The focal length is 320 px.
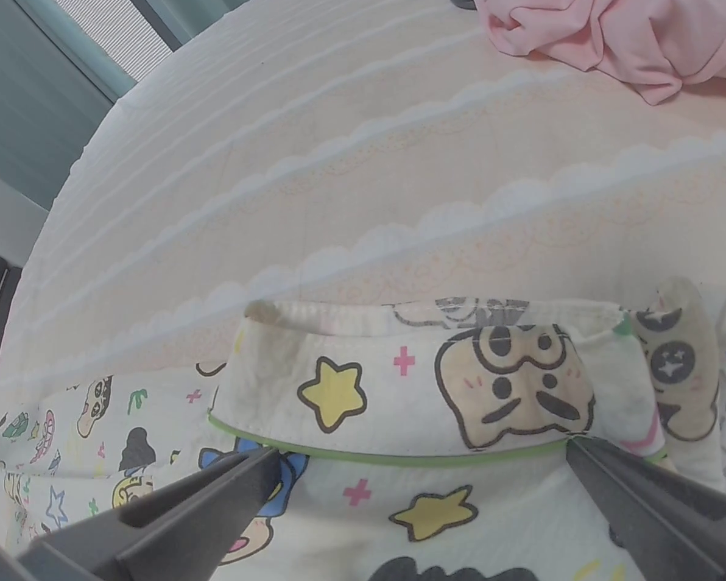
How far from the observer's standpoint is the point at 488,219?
11.3 cm

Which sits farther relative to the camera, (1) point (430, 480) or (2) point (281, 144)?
(2) point (281, 144)

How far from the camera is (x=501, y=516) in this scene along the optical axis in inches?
2.82

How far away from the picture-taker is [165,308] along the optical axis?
17.7 cm

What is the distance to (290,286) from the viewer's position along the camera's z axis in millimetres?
137

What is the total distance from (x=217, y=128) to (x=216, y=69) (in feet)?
0.806

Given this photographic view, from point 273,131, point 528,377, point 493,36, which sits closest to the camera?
point 528,377

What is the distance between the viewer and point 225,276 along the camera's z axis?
0.529 ft

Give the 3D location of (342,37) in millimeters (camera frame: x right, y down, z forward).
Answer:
(-27, -240, 254)

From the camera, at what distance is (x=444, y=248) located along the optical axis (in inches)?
4.53

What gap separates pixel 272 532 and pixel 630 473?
0.363 ft

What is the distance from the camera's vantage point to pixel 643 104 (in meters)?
0.102

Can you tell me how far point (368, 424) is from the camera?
88mm

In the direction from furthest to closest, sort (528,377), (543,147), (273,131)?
(273,131) → (543,147) → (528,377)

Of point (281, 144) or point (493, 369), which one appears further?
point (281, 144)

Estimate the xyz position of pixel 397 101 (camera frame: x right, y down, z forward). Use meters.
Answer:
(0.017, -0.111, 0.168)

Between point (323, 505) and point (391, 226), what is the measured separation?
10.6 centimetres

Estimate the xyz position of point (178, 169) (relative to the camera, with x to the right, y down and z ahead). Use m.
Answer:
(-0.175, -0.111, 0.268)

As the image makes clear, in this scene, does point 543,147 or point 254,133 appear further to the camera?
point 254,133

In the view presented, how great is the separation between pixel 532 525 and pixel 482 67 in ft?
0.719

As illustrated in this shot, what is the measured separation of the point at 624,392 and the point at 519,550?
5.4 cm

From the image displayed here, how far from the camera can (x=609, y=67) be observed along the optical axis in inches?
4.35

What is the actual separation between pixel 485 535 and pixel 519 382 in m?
0.047
